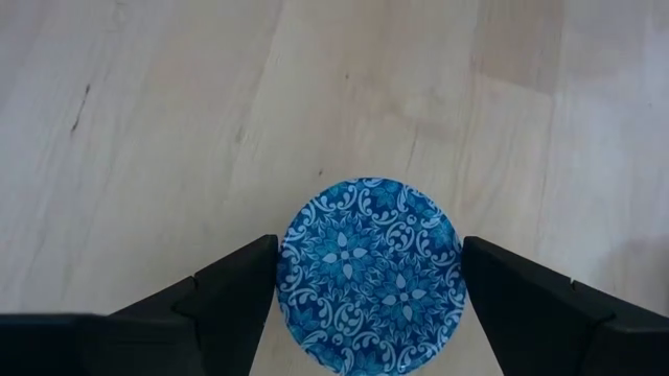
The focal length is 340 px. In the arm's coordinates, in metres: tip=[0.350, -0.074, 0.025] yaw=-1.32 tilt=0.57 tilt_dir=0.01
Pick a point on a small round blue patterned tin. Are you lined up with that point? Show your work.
Small round blue patterned tin: pixel (372, 291)
Spot straight below the gripper: (368, 250)
Error right in the image ≈ 0.000 m
Error up in the image ≈ -0.013 m
Image right, in the arm's axes = (cos(yaw), sin(yaw)) = (cos(-1.32), sin(-1.32)) = (0.248, -0.969)
Image up, in the arm's axes = (-sin(yaw), cos(yaw)) = (0.969, 0.248)
Move = error right × image right + error up × image up = 0.000 × (0.248, -0.969) + (-0.013) × (0.969, 0.248) = (-0.013, -0.003) m
Goal = tip + move = (0.350, -0.074) + (-0.013, -0.003) = (0.337, -0.077) m
Length of the move = √((-0.013)² + (-0.003)²) = 0.013 m
Lined up (within 0.02 m)? 0.013 < 0.02, so yes
